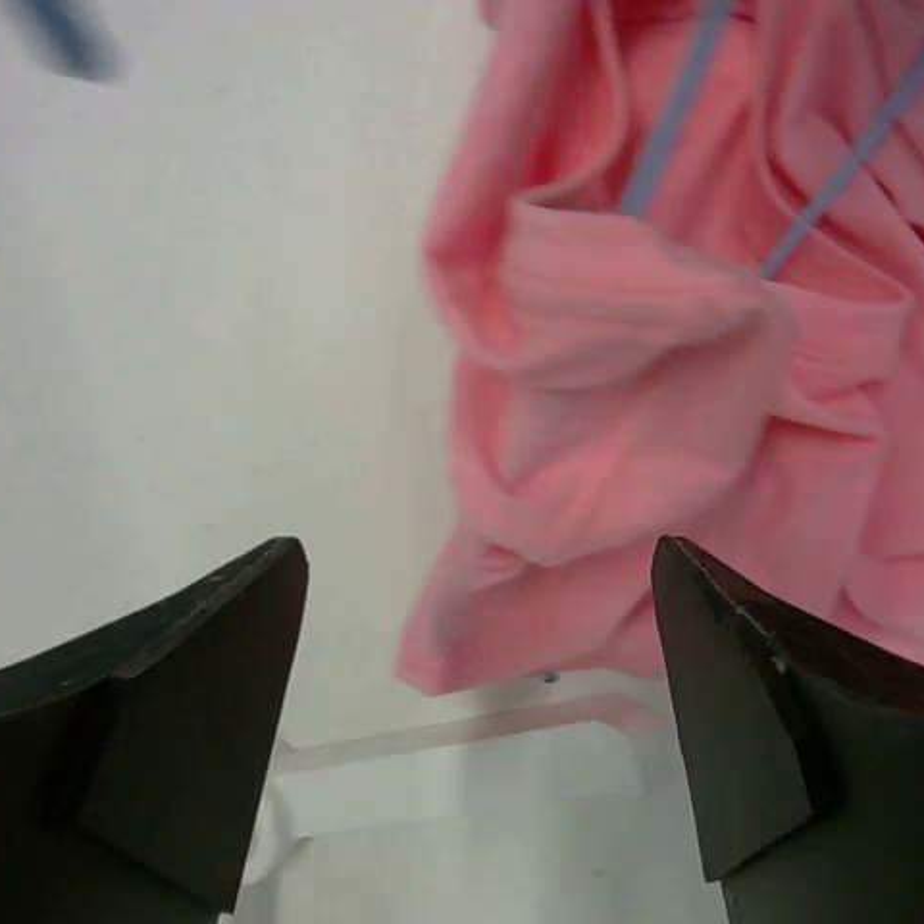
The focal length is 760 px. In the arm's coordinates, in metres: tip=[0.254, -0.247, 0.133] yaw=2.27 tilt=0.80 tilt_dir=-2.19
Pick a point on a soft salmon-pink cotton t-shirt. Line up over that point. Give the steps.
Soft salmon-pink cotton t-shirt: at (876, 428)
Going straight down, the gripper lands at: (524, 502)
Offset right in the image ≈ 0.094 m
Offset up in the image ≈ 0.017 m
Image right, in the arm's axes = (cos(yaw), sin(yaw)) = (cos(2.27), sin(2.27)) = (-0.644, 0.765)
Image up, in the arm's axes = (-sin(yaw), cos(yaw)) = (-0.765, -0.644)
Move = offset right × image right + offset up × image up = 0.094 × (-0.644, 0.765) + 0.017 × (-0.765, -0.644) = (-0.074, 0.061) m
New position = tip + move = (0.254, -0.247) + (-0.074, 0.061) = (0.180, -0.186) m
Length of the move = √((-0.074)² + 0.061²) = 0.096 m
Lined up before the move (within 0.02 m)? 0.096 ≥ 0.02, so no
